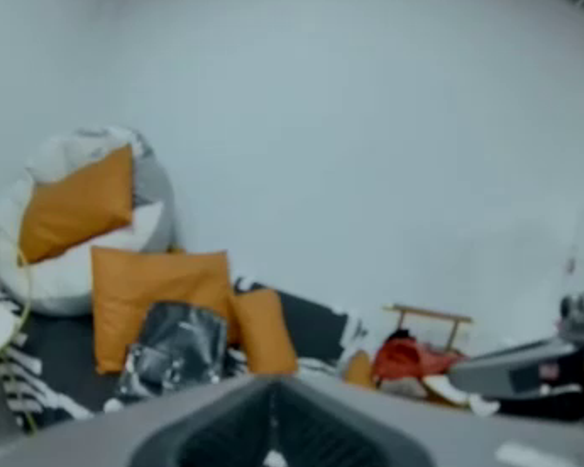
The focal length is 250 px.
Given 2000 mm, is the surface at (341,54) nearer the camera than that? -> yes
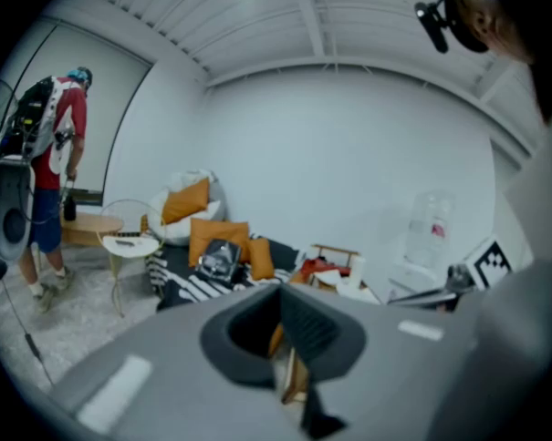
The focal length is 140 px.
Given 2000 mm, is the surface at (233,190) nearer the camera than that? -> yes
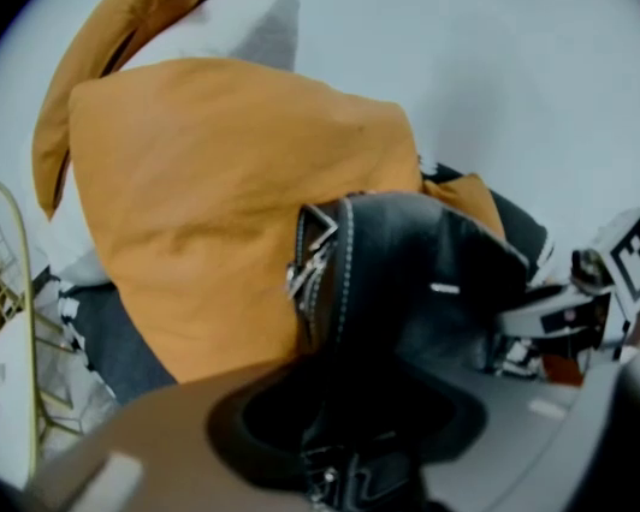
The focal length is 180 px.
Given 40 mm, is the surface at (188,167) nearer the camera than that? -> no
